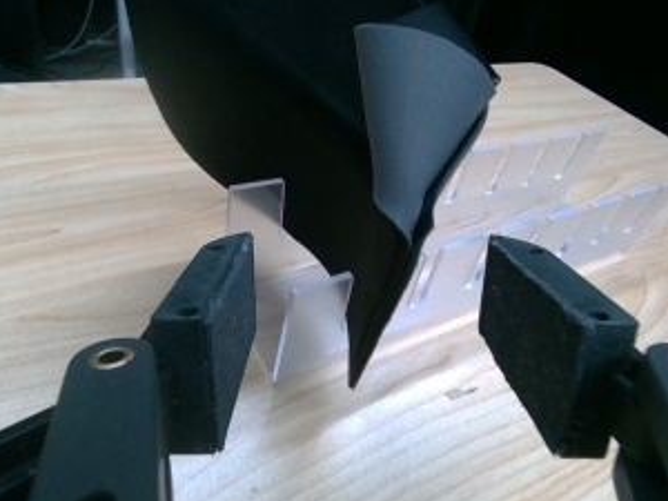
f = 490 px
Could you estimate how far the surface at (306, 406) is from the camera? 264 millimetres
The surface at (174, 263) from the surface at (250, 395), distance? 115 millimetres
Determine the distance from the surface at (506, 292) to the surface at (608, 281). 353 millimetres
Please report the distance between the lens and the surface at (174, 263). 328 millimetres
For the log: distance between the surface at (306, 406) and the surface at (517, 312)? 194 millimetres
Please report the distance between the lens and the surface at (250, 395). 263 millimetres
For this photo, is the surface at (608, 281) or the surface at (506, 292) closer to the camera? The surface at (506, 292)
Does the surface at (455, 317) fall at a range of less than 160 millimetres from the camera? No
